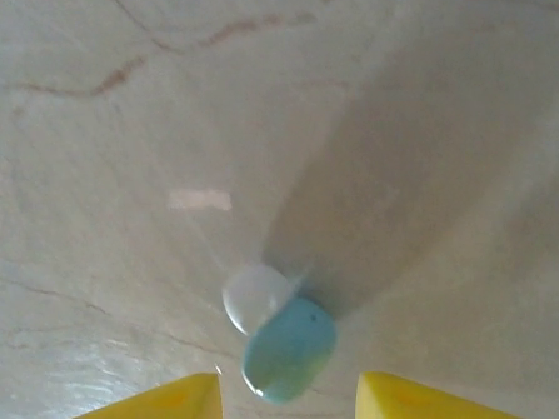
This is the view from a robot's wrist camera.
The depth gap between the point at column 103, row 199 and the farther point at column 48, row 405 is 4.8 centimetres.
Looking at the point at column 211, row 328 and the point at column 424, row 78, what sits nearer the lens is the point at column 424, row 78.
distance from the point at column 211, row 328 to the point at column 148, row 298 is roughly 1.5 centimetres
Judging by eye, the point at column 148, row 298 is 10.5 centimetres from the camera.
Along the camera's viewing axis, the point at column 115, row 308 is 11.0 centimetres out.
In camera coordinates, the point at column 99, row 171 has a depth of 9.1 centimetres.
